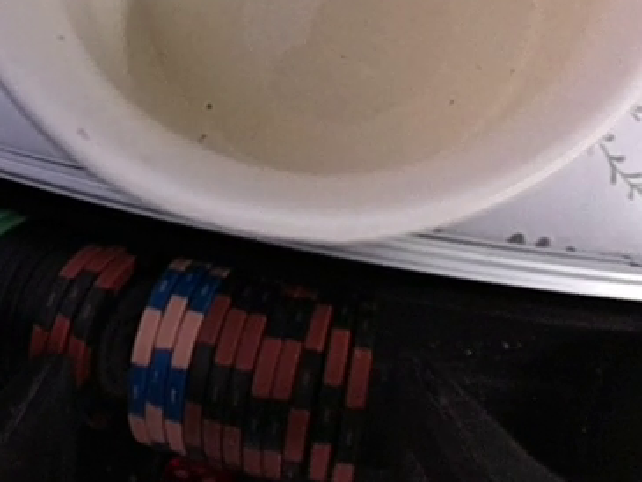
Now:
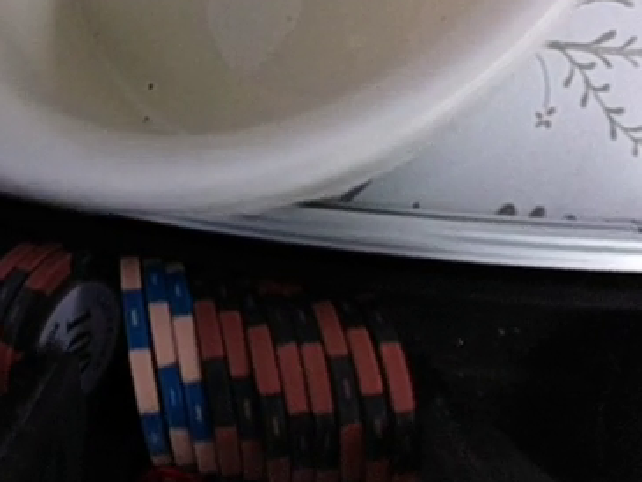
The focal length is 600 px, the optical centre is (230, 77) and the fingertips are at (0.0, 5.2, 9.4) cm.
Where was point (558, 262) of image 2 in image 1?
[555, 286]
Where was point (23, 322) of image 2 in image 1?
[94, 319]
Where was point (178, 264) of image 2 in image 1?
[224, 270]
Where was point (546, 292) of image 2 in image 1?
[544, 312]
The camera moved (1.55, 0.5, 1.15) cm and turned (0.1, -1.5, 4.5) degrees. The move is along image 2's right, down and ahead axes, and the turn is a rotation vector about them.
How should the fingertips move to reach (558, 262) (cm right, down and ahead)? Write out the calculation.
In image 1: (555, 286)
Lens distortion: too large to triangulate
Depth by eye ≈ 7.9 cm
Right of the camera ≈ 4.9 cm
Down from the camera ≈ 2.8 cm
Offset = (right, down, depth) - fingertips = (4.9, 2.8, 7.9) - (0.0, 5.2, 9.4) = (4.9, -2.4, -1.5) cm
If I closed now, would that point be between the fingertips? no
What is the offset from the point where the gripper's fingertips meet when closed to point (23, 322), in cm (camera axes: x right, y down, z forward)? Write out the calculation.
In image 1: (94, 319)
Lens distortion: too large to triangulate
Depth by eye ≈ 9.0 cm
Right of the camera ≈ -3.4 cm
Down from the camera ≈ 4.1 cm
Offset = (right, down, depth) - fingertips = (-3.4, 4.1, 9.0) - (0.0, 5.2, 9.4) = (-3.4, -1.1, -0.4) cm
If I closed now, would that point be between the fingertips? maybe
